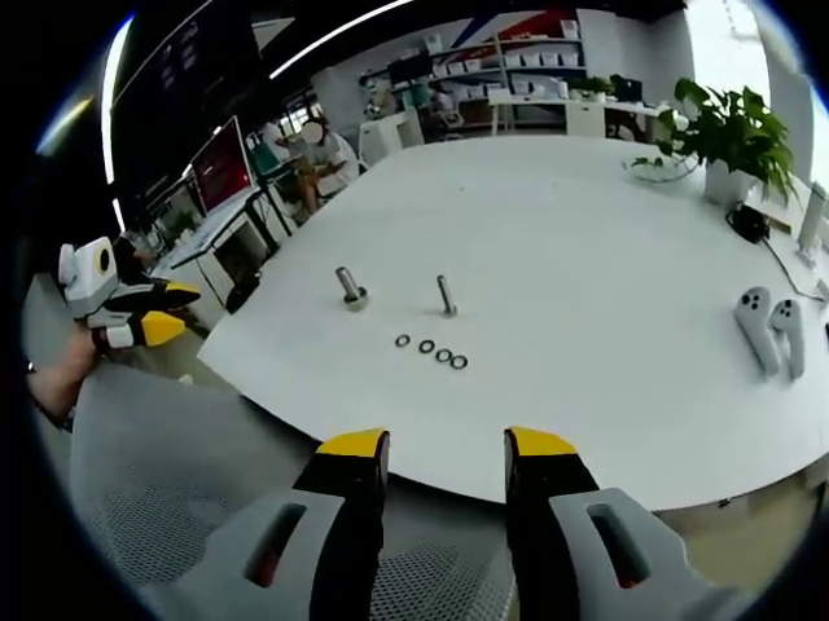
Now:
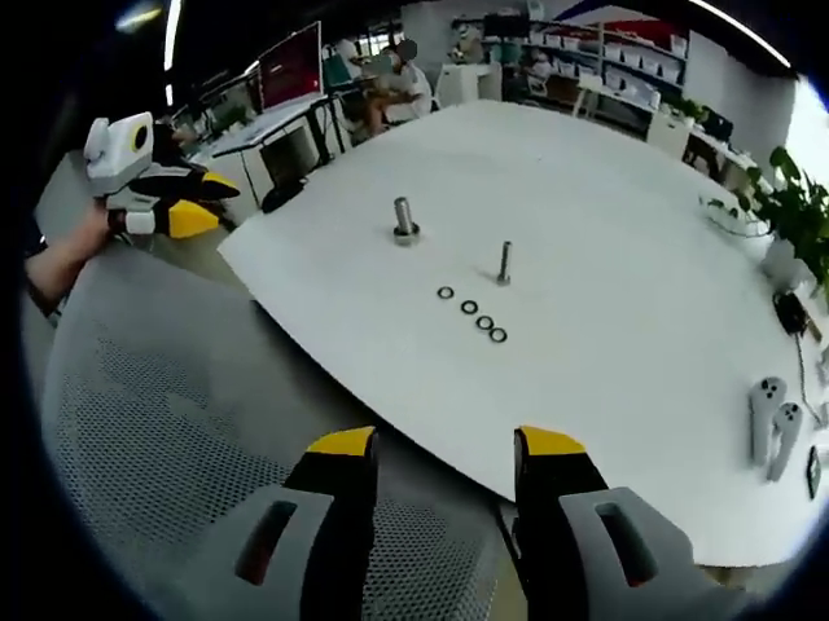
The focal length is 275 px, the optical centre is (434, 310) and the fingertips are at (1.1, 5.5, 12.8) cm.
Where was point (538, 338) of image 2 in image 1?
[497, 350]
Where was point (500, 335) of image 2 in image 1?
[461, 362]
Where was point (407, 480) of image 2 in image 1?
[411, 517]
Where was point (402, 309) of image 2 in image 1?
[367, 367]
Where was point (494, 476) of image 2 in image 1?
[491, 487]
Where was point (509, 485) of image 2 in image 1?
[501, 489]
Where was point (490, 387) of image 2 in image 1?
[464, 410]
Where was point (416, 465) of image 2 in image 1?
[419, 501]
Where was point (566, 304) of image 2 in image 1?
[516, 312]
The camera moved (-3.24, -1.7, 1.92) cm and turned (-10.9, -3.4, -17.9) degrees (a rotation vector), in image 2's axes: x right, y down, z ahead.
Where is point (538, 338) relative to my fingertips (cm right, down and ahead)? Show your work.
Same point in image 1: (497, 350)
Lens distortion: too large to triangulate
Depth by eye ≈ 27.3 cm
Right of the camera ≈ 10.8 cm
Down from the camera ≈ 2.9 cm
From the fingertips = (right, down, depth) - fingertips = (10.8, 2.9, 27.3) - (1.1, 5.5, 12.8) = (9.7, -2.6, 14.5) cm
Between the fingers? no
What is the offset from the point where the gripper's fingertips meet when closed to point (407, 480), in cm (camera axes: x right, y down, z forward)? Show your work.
Same point in image 1: (411, 517)
Lens distortion: too large to triangulate
Depth by eye ≈ 20.4 cm
Right of the camera ≈ -2.4 cm
Down from the camera ≈ 14.8 cm
From the fingertips = (right, down, depth) - fingertips = (-2.4, 14.8, 20.4) - (1.1, 5.5, 12.8) = (-3.5, 9.3, 7.6) cm
Between the fingers? no
